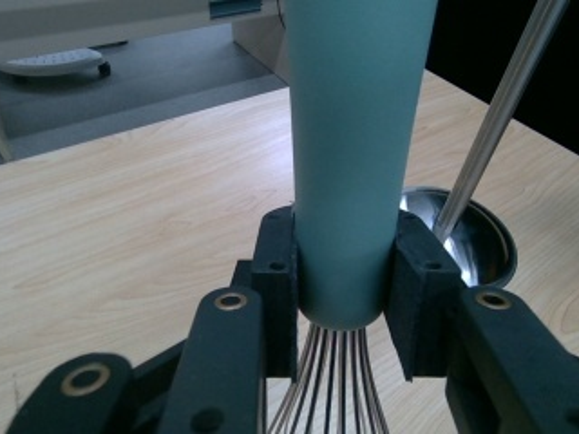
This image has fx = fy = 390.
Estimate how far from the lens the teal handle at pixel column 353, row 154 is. The camera is separated from the teal handle at pixel column 353, row 154 by 7.1 centimetres.
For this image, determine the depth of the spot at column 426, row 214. The distance from the camera to the spot at column 426, row 214 comes out to 40.7 centimetres.
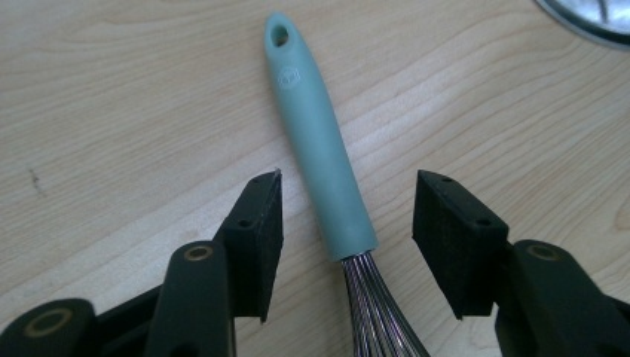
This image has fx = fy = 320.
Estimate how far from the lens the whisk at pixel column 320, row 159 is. The camera is separated from the whisk at pixel column 320, row 159 by 14.0 centimetres.
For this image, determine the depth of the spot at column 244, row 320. The distance from the camera to the spot at column 244, row 320 comes out to 14.7 centimetres.
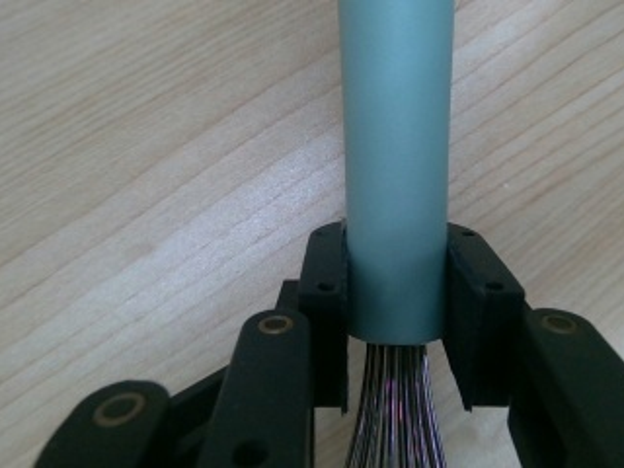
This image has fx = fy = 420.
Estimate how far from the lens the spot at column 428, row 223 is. The camera is separated from the spot at column 428, row 223 by 8.3 centimetres.
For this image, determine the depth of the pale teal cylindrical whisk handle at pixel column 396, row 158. The distance from the camera to the pale teal cylindrical whisk handle at pixel column 396, row 158 comes out to 8.0 centimetres.
